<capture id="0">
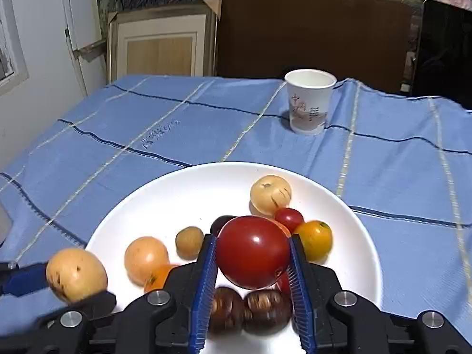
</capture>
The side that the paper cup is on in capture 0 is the right.
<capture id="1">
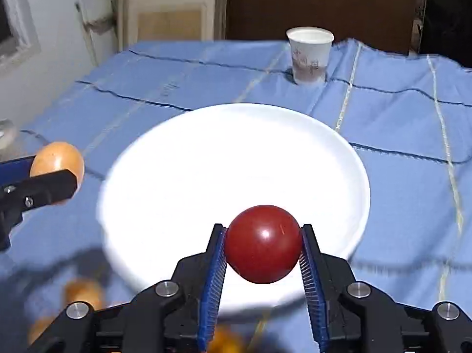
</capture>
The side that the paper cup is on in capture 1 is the right.
